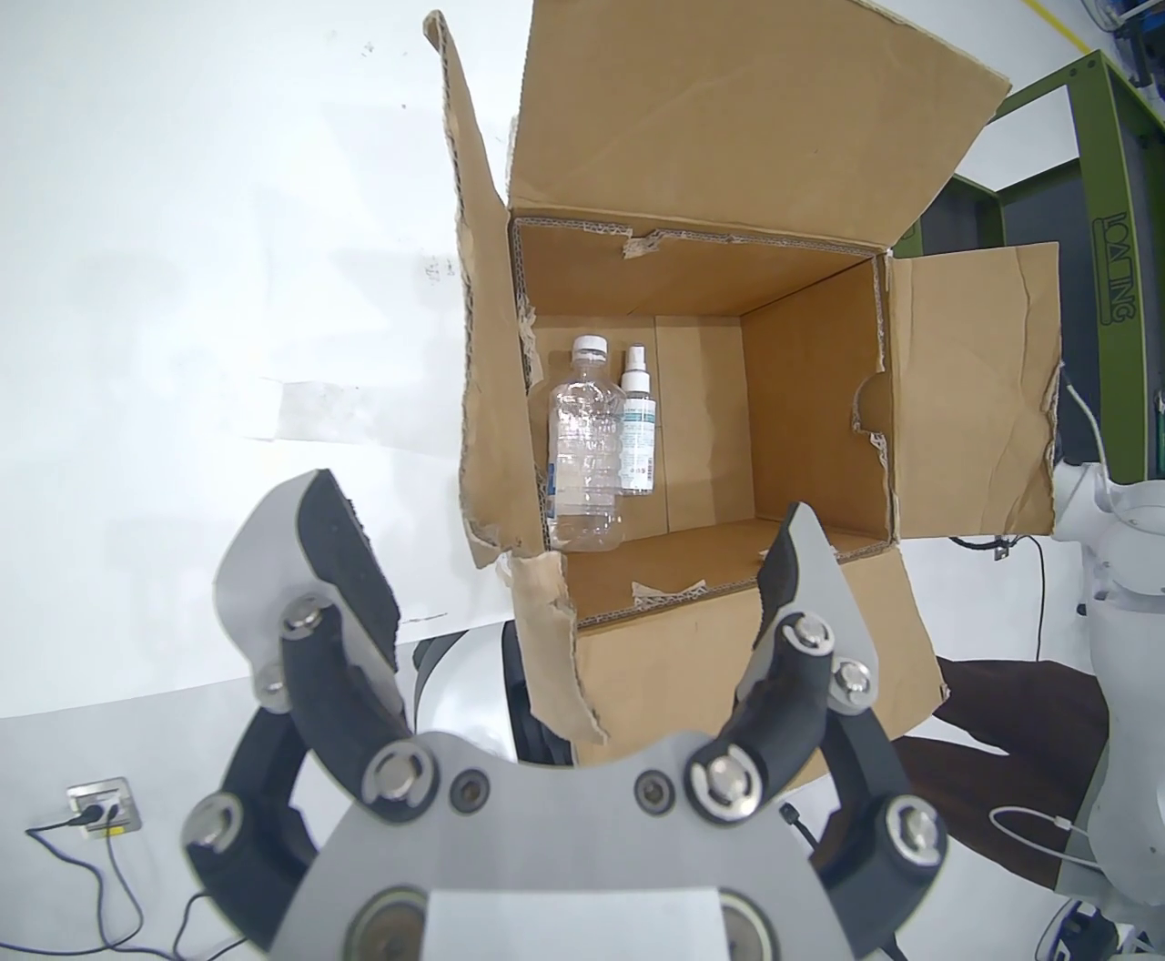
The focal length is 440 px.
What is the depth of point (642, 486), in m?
0.39
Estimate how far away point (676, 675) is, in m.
0.27
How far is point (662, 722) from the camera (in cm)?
25.7
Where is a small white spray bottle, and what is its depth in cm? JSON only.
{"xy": [636, 428], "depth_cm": 38.6}
